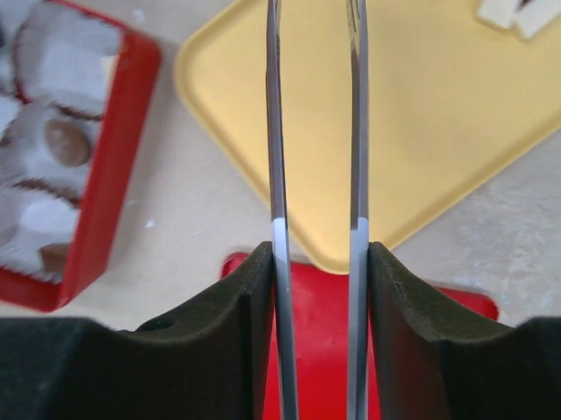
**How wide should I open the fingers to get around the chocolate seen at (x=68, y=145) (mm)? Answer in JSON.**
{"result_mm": 27}

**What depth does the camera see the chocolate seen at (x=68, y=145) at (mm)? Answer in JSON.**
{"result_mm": 282}

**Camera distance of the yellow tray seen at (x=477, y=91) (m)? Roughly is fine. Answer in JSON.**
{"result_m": 0.31}

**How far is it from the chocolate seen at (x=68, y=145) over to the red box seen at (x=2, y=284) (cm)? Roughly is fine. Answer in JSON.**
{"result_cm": 11}

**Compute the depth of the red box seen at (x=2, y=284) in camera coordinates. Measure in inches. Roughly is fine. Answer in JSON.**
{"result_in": 11}

